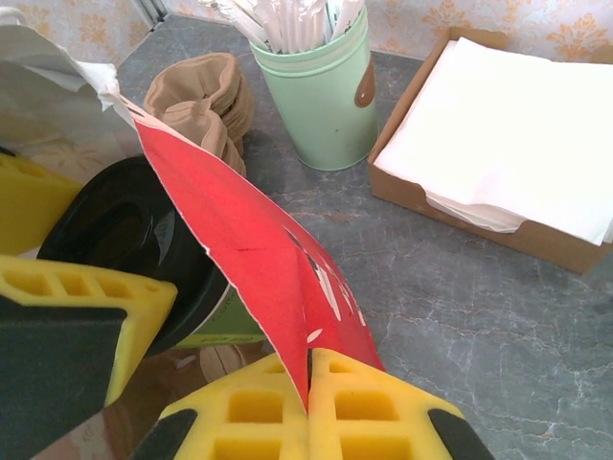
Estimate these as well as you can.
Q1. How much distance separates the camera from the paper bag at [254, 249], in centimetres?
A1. Approximately 8.5 cm.

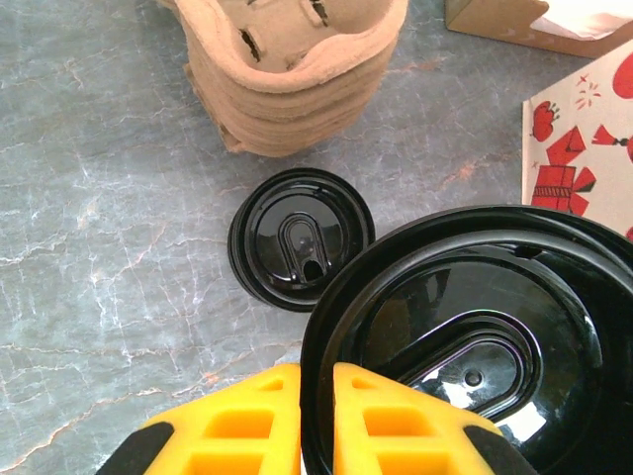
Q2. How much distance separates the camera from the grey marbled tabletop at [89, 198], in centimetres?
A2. Approximately 27.1 cm.

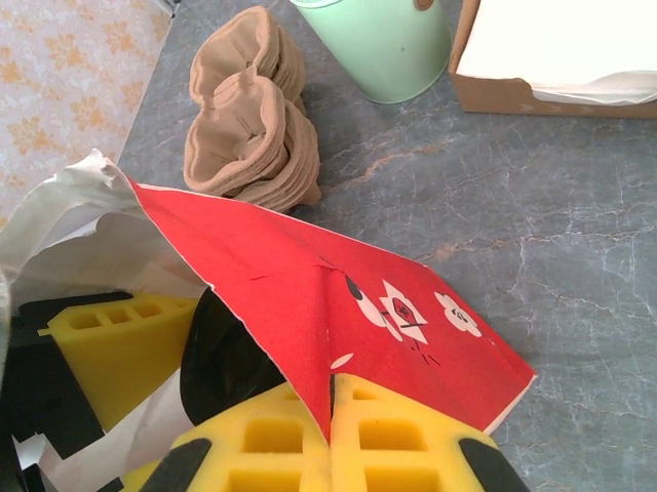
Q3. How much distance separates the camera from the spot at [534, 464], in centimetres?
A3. Approximately 27.3 cm.

